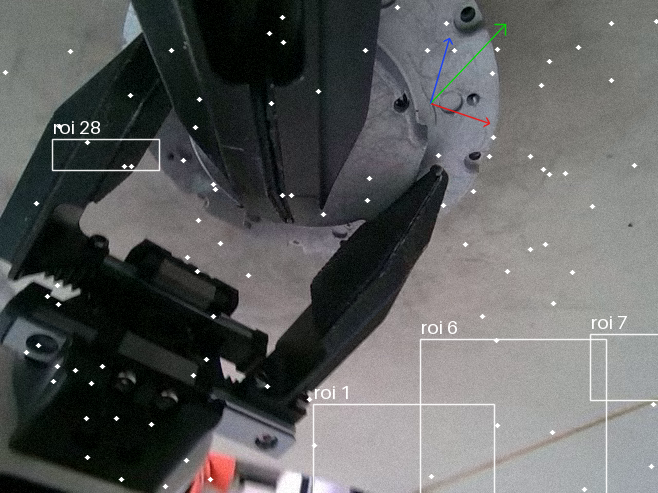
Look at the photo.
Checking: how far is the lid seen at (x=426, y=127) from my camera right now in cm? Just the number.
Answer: 10.1
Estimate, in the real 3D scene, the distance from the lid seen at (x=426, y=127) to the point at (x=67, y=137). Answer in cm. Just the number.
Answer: 8.0
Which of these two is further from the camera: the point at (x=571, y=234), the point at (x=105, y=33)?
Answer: point at (x=571, y=234)
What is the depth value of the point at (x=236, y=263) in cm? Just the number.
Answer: 20.1
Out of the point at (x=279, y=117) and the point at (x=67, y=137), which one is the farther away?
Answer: point at (x=67, y=137)
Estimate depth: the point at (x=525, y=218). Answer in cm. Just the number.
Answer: 15.2
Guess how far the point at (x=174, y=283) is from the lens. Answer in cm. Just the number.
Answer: 12.1
